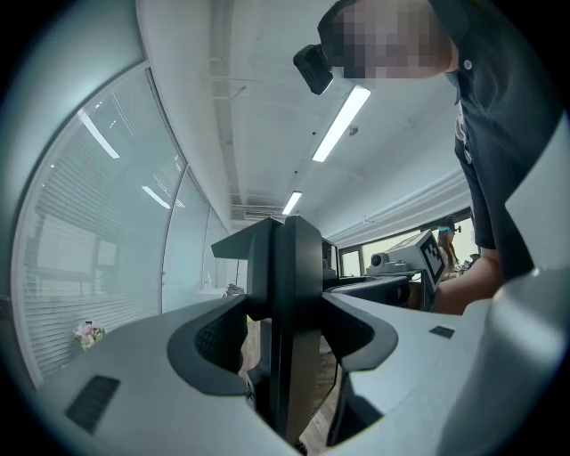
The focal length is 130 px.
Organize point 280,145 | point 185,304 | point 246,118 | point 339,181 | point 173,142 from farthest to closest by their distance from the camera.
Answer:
1. point 339,181
2. point 280,145
3. point 246,118
4. point 185,304
5. point 173,142

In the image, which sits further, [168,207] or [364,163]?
[364,163]

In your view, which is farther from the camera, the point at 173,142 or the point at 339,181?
the point at 339,181

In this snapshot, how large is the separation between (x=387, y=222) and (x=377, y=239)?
0.550 m

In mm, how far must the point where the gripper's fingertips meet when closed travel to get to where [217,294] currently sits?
1565

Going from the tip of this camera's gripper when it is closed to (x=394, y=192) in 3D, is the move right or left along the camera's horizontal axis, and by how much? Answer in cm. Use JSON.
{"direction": "right", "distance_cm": 192.0}

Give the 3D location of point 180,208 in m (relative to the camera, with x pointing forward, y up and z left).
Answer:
(1.230, 0.219, 1.134)

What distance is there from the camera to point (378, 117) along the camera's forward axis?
1.474 m

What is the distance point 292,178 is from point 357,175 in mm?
1479

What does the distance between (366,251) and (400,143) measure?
243.8 centimetres

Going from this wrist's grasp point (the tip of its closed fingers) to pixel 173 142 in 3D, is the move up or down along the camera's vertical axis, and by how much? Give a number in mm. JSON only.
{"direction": "up", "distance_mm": 859}

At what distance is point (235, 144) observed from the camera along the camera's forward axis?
204.6 cm

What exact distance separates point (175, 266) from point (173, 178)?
0.887 m

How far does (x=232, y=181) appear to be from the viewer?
126.52 inches

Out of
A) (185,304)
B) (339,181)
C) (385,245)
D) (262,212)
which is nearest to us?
(185,304)

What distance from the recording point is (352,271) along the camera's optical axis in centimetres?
339.9

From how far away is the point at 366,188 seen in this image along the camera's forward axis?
2.532 metres

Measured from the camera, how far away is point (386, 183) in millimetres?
2099

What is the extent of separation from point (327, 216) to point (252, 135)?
112.31 inches

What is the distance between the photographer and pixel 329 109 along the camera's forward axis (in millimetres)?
1477

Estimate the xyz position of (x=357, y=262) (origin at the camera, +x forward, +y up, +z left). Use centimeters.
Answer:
(323.5, -87.2, -188.9)

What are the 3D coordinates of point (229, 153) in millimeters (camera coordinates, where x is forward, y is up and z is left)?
(2389, 1524, 1131)

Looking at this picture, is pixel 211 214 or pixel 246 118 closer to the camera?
pixel 246 118

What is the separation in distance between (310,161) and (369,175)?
1281 mm

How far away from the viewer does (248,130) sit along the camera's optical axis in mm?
1898

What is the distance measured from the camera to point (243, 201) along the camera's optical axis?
3.923 meters

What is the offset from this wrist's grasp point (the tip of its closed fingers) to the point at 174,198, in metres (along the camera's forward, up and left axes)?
(0.984, 0.361, 1.111)
